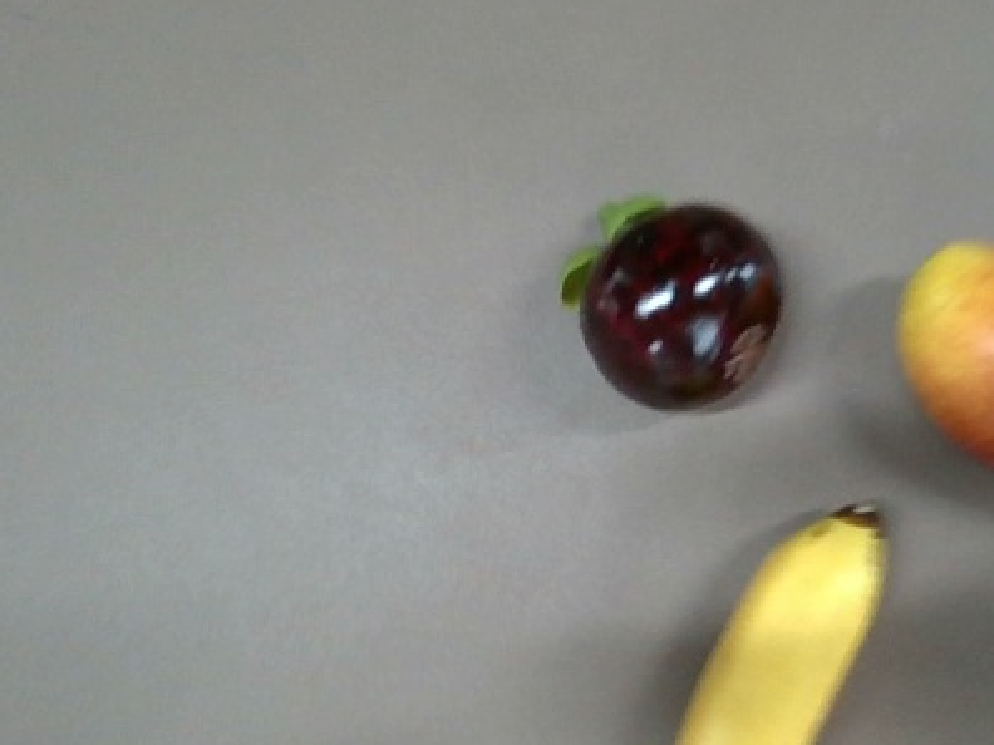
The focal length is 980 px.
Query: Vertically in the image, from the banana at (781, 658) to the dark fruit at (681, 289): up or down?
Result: Up.
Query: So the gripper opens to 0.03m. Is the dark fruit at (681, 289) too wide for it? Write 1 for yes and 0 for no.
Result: 1
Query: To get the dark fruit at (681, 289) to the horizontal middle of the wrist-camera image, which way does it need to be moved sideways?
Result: Left.
